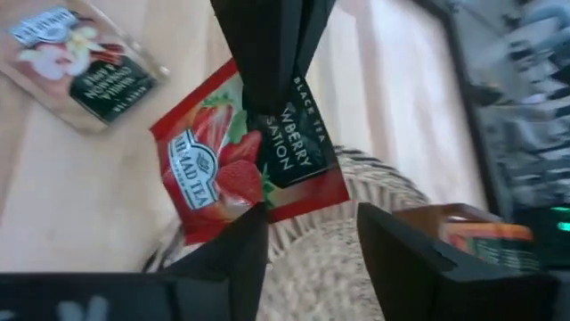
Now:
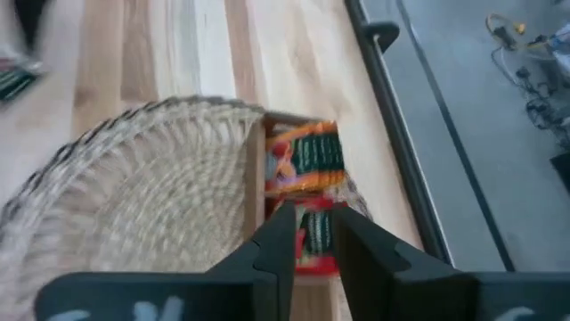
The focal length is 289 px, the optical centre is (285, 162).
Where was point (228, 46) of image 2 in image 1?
[360, 82]
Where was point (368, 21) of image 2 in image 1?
[475, 81]
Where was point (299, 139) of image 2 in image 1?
[480, 239]
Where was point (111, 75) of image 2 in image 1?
hidden
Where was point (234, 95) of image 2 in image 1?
[369, 150]
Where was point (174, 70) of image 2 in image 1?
hidden
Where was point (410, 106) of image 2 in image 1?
hidden
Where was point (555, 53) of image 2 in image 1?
[519, 119]
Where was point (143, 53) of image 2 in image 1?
hidden
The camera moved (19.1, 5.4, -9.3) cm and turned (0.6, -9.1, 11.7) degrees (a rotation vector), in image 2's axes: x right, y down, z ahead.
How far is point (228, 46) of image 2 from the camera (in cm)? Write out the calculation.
Match in image 1: (360, 82)
Lens distortion: small
With the camera's turn undone = (360, 82) rotated by (-0.6, 9.1, -11.7) degrees = (392, 62)
Disparity in x = 392 - 228 = 164 px
Pixels from centre = 392 - 285 = 107 px
Depth = (focal length * move right - pixels from centre * move ahead) / disparity = (289 * 19.1 - 107 * (-9.3)) / 164 = (5519.9 - (-995.1)) / 164 = 6515 / 164 = 39.7 cm
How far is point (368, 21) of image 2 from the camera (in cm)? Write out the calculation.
Match in image 1: (475, 81)
Lens distortion: small
With the camera's turn undone = (475, 81) rotated by (-0.6, 9.1, -11.7) degrees = (524, 28)
Disparity in x = 524 - 368 = 156 px
Pixels from centre = 524 - 285 = 239 px
Depth = (focal length * move right - pixels from centre * move ahead) / disparity = (289 * 19.1 - 239 * (-9.3)) / 156 = (5519.9 - (-2222.7)) / 156 = 7742.6 / 156 = 49.6 cm
